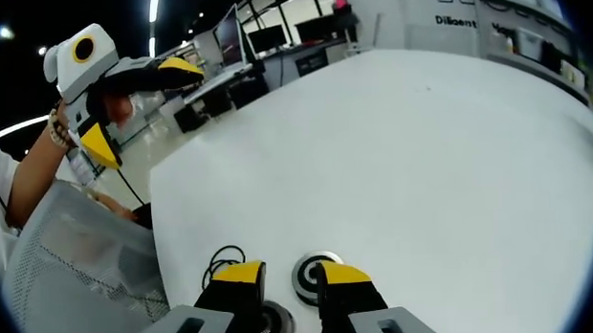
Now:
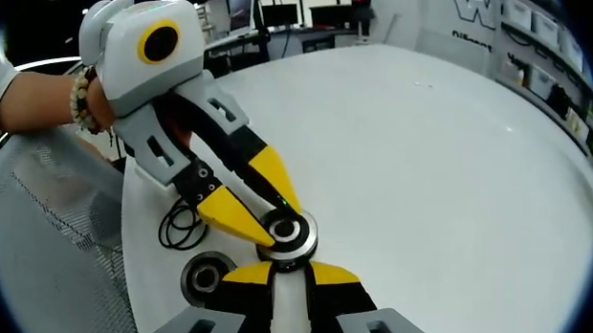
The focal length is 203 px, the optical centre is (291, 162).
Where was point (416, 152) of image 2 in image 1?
[425, 164]
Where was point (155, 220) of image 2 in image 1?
[195, 272]
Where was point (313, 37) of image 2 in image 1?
[305, 55]
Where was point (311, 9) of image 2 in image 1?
[296, 26]
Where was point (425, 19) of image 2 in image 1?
[407, 12]
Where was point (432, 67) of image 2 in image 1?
[425, 62]
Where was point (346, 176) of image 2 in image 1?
[365, 203]
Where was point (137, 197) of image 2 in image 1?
[171, 251]
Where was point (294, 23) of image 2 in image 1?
[283, 44]
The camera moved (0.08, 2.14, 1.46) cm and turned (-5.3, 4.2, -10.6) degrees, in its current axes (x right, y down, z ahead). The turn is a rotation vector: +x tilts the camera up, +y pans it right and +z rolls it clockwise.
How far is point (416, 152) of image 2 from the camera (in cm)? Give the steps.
In image 1: (425, 164)
Lens distortion: too large to triangulate
Depth by eye ≈ 19.6 cm
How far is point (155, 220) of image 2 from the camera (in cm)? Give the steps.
In image 1: (195, 272)
Lens distortion: too large to triangulate
Depth by eye ≈ 16.0 cm
